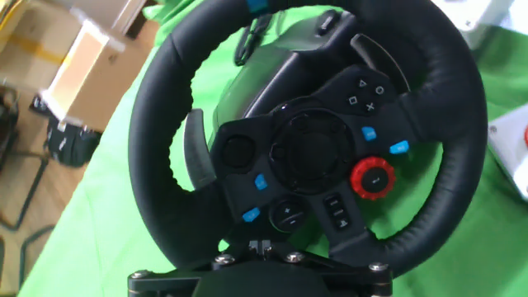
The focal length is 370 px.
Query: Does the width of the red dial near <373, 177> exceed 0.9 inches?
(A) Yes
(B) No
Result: A
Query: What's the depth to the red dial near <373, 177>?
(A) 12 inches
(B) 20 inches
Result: A
